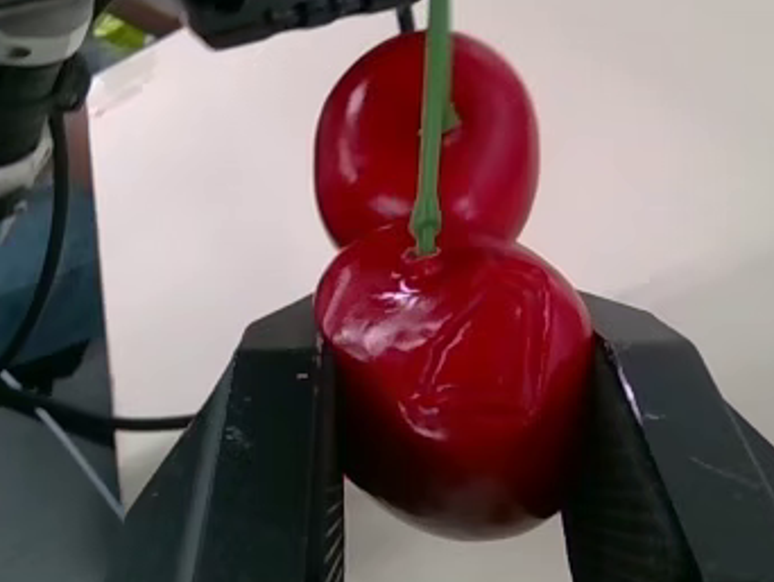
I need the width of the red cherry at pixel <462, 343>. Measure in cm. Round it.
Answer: 2 cm
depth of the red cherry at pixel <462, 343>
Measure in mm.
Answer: 75 mm
